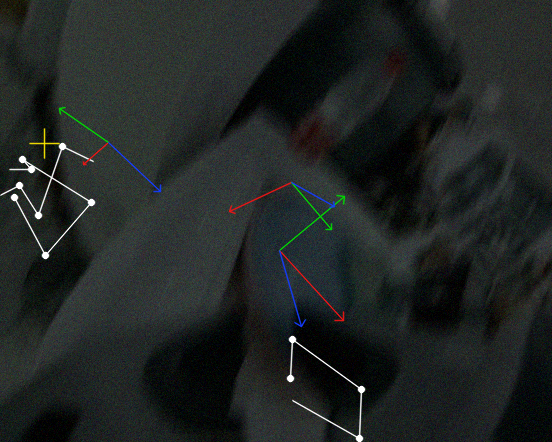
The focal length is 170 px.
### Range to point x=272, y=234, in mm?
It's about 173 mm away.

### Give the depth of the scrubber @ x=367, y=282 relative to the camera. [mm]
It's roughly 226 mm from the lens.

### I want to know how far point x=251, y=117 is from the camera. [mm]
About 268 mm from the camera.

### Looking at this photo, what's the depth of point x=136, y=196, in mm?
I'd say 198 mm.

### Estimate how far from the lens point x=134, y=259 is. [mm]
Looks like 68 mm.

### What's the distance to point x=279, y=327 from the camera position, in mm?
Roughly 110 mm.

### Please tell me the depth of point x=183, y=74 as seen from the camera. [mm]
It's 105 mm away.

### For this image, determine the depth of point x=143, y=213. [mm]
About 80 mm from the camera.

